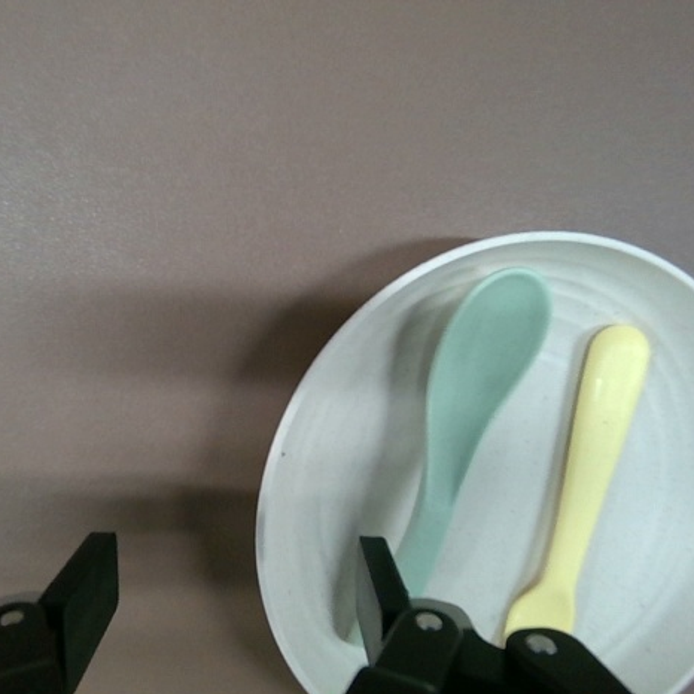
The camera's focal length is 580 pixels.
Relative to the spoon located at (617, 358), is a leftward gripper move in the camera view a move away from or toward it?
away from

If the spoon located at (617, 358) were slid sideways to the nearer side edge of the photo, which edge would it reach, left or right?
right

